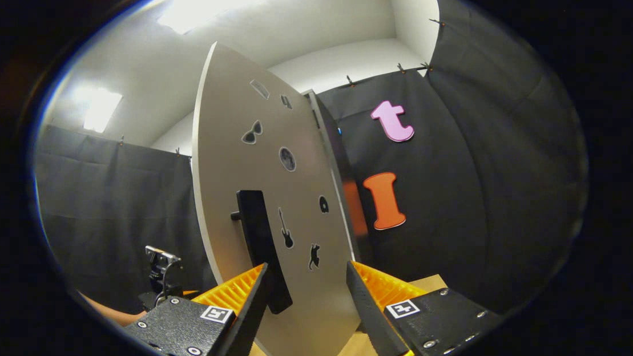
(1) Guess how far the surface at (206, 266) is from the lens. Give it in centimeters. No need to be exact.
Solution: 99 centimeters
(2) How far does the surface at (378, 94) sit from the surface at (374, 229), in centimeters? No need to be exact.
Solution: 83 centimeters
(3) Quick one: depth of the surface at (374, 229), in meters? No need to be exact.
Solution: 0.82 meters
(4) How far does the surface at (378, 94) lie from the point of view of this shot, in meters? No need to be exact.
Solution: 0.91 meters
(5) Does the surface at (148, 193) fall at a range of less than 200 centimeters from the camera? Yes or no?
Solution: yes
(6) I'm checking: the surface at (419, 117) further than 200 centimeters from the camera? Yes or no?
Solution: no
